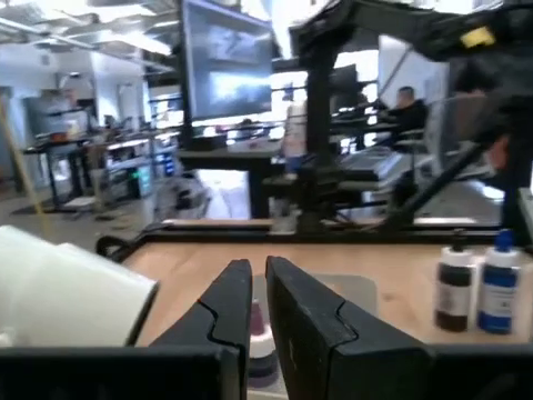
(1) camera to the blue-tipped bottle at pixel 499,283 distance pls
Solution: 39.5 centimeters
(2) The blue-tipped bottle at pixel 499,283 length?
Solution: 11.9 centimeters
